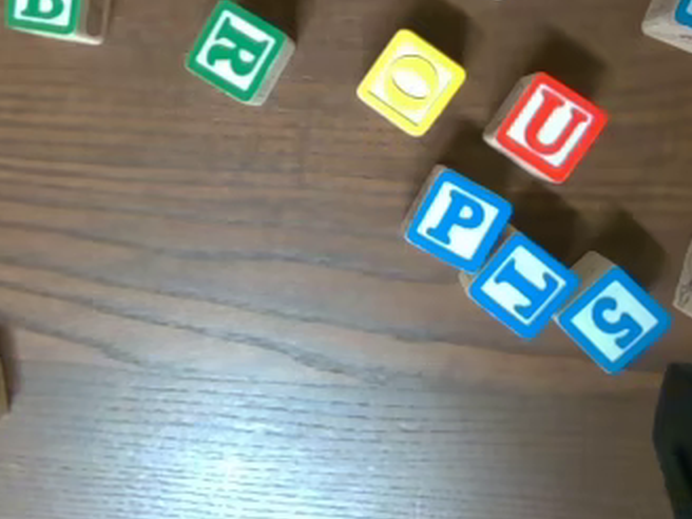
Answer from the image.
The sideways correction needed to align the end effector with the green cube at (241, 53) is 19 millimetres to the left.
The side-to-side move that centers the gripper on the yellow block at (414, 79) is 45 millimetres to the right.
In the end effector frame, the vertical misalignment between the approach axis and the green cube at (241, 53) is 11 millimetres up.
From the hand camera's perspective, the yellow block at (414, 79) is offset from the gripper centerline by 4 millimetres up.
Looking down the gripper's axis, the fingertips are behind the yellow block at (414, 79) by 172 millimetres.
